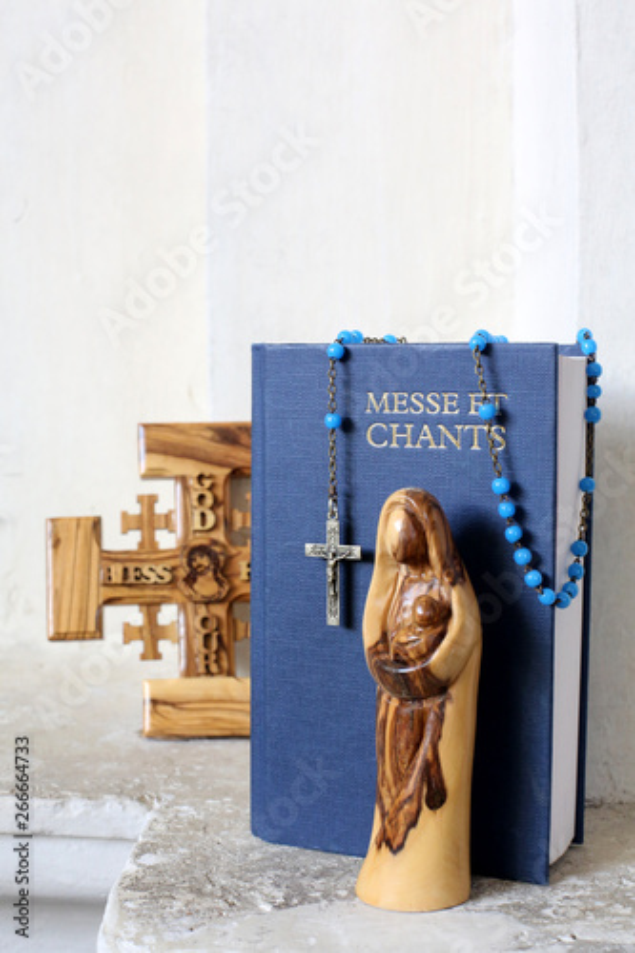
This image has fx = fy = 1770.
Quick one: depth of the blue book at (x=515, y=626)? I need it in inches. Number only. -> 24.5
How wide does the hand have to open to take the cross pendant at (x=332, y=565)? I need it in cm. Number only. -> 2.0
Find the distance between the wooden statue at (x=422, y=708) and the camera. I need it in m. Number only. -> 0.596
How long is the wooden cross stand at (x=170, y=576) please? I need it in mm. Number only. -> 139
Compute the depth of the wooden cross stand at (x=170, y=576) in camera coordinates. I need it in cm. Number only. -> 80.0
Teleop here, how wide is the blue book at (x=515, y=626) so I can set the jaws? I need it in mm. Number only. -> 119
